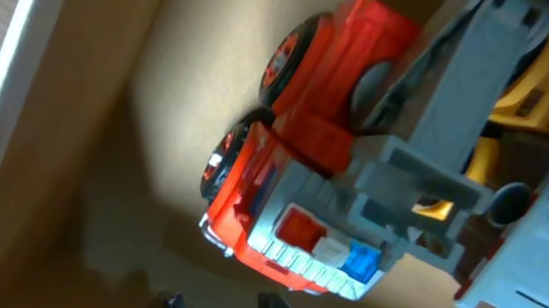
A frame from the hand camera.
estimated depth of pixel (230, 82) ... 6.6 in
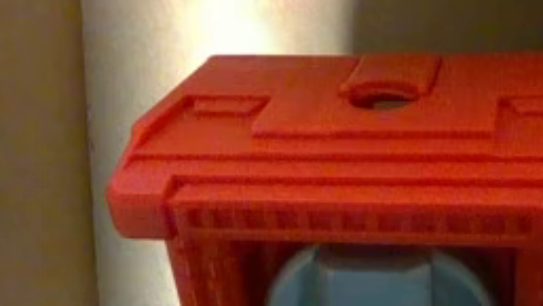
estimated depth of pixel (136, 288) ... 6.9 in
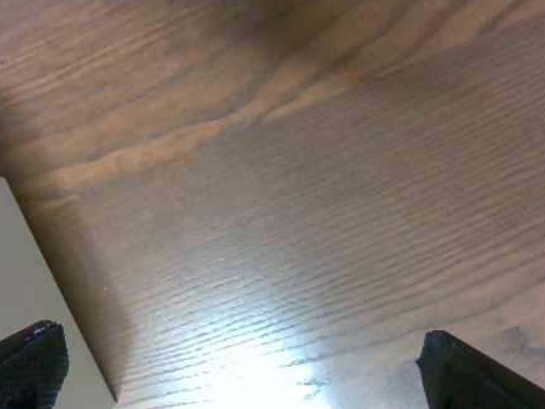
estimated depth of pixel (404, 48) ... 10.3 in
